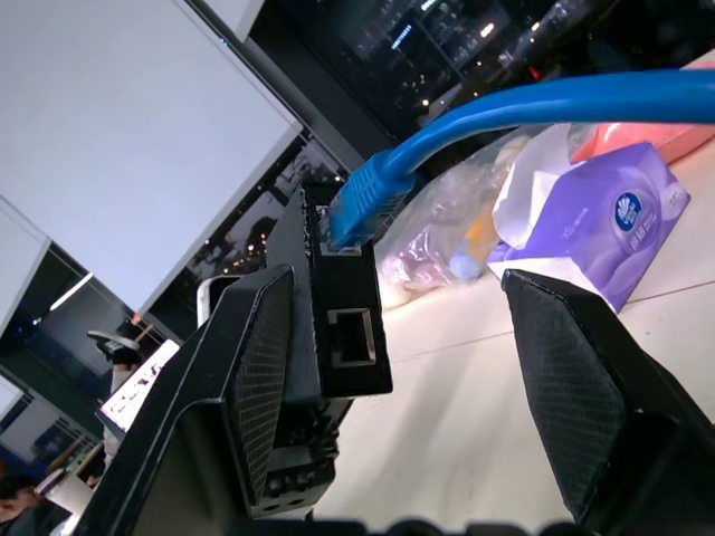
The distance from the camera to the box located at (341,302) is 4.2 inches.
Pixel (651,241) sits 12.6 inches from the camera.
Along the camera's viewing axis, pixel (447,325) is 18.4 inches out.
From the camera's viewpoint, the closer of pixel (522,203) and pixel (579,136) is pixel (522,203).
